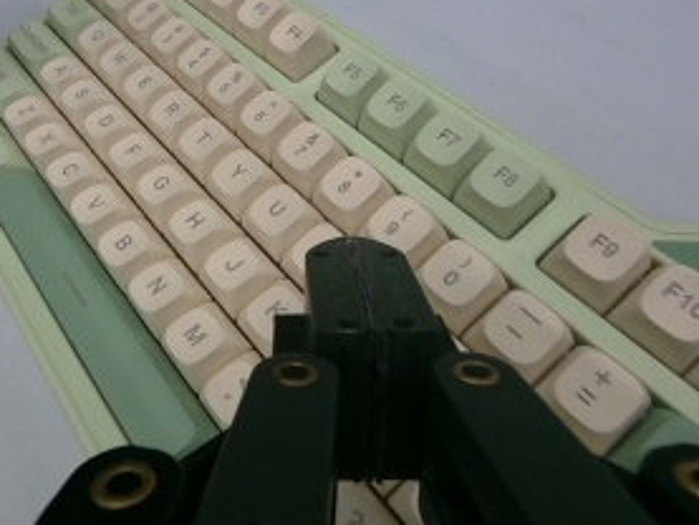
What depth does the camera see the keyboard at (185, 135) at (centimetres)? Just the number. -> 16.7
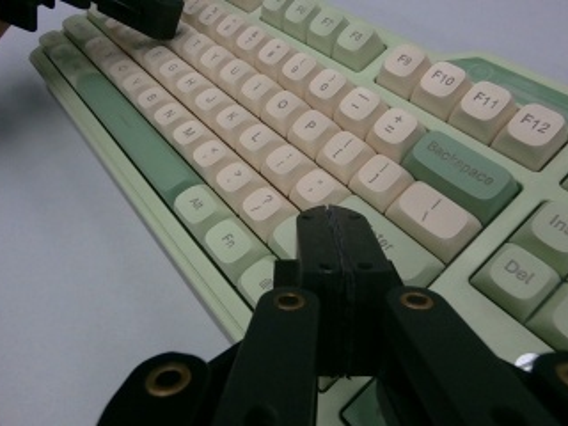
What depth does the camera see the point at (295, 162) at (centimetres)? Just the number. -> 15.2
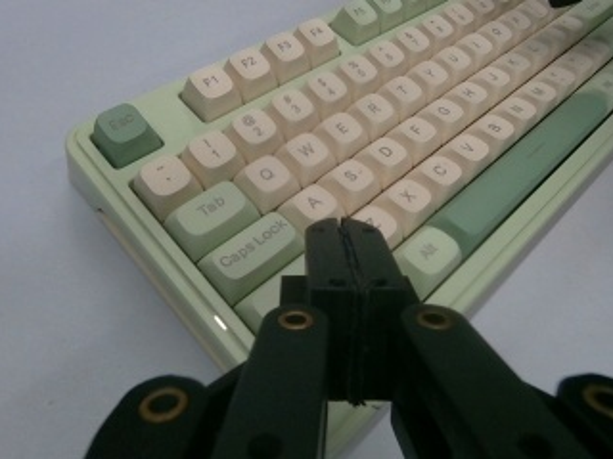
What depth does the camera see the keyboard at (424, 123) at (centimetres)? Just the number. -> 16.9
